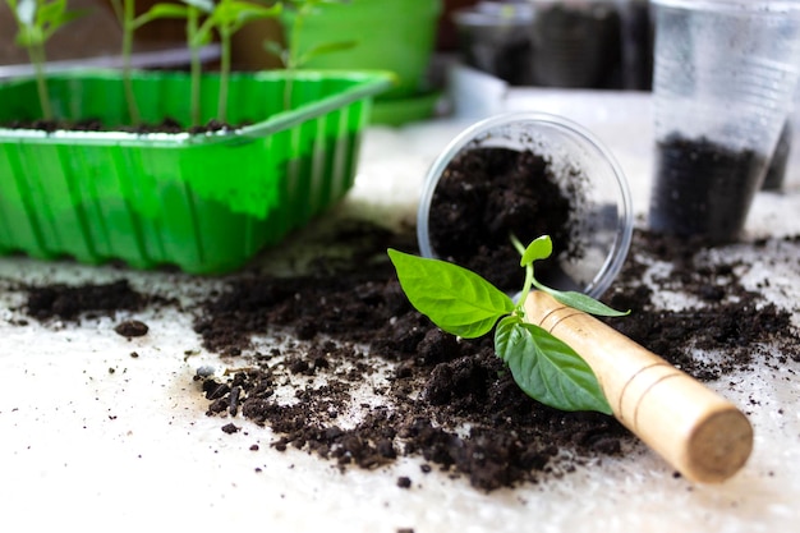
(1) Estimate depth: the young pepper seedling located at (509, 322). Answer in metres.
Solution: It's 0.354 metres away.
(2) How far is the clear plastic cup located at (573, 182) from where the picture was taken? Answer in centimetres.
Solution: Roughly 42.8 centimetres from the viewpoint.
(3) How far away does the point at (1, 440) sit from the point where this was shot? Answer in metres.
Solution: The camera is 0.350 metres from the point at (1, 440).
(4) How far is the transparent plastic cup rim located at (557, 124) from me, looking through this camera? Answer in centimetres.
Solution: Its depth is about 39.6 centimetres.
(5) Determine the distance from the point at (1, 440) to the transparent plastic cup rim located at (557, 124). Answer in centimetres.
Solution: Estimated: 20.7 centimetres.
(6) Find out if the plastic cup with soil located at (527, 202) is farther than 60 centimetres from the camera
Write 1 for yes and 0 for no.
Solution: 0
